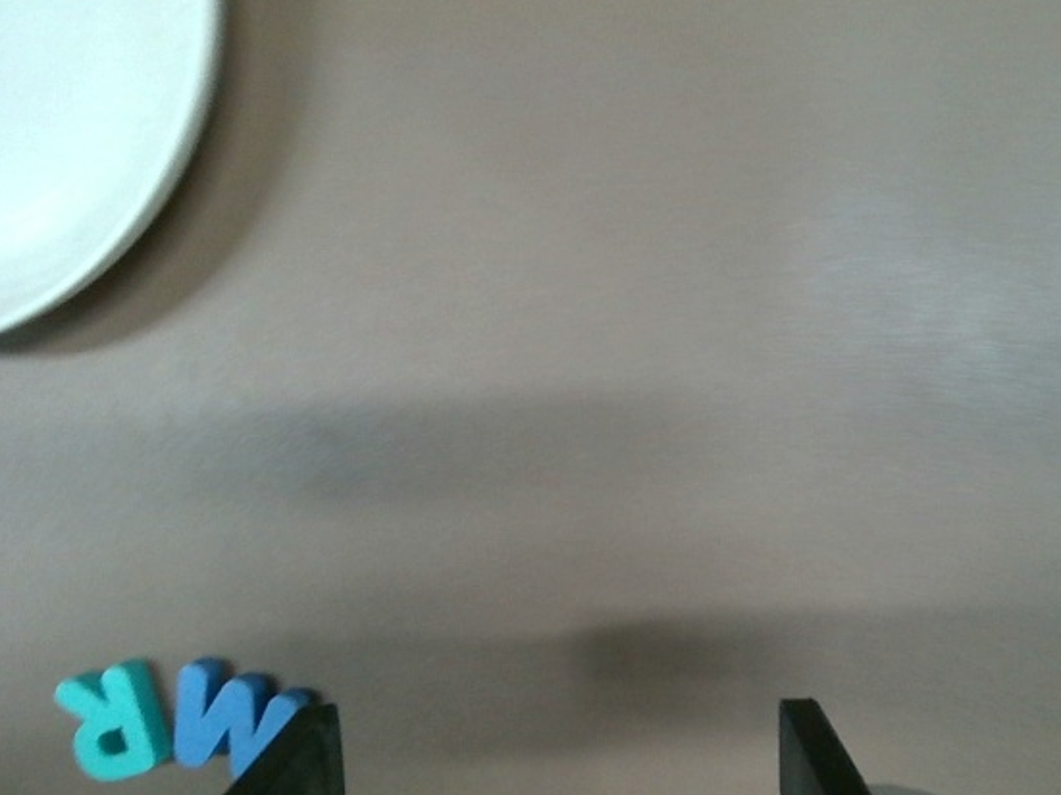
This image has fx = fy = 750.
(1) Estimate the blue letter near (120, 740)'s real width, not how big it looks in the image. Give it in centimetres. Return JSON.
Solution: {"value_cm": 2.7}
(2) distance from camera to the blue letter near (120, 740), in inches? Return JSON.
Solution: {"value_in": 9.3}
